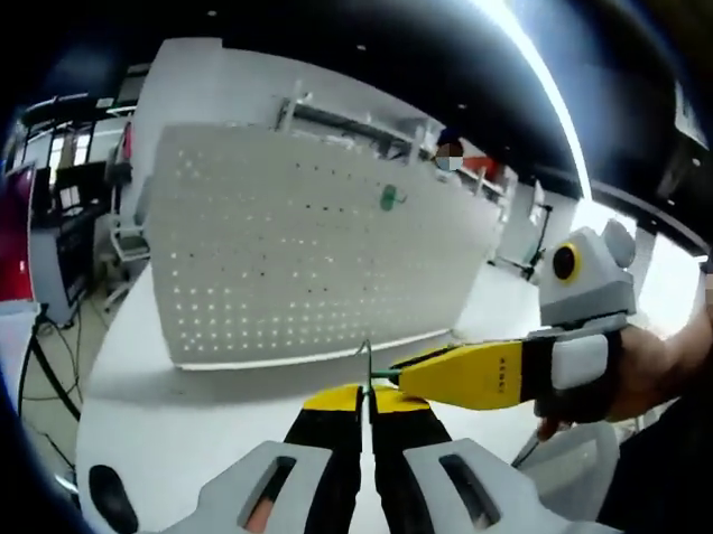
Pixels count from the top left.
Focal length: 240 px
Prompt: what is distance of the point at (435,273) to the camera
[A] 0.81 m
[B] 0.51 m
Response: [B]

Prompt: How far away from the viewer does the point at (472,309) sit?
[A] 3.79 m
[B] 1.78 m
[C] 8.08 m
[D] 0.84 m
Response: [D]

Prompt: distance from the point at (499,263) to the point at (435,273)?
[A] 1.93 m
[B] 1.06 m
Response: [A]

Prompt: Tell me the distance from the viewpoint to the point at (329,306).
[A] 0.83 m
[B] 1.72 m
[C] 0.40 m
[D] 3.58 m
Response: [C]

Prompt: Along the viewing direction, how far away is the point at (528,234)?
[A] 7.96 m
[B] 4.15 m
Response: [B]

